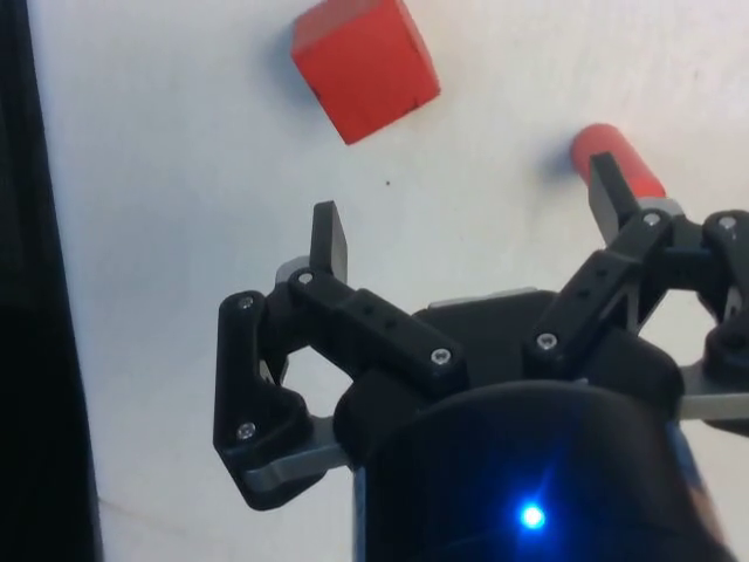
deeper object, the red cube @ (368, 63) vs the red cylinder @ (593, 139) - the red cylinder
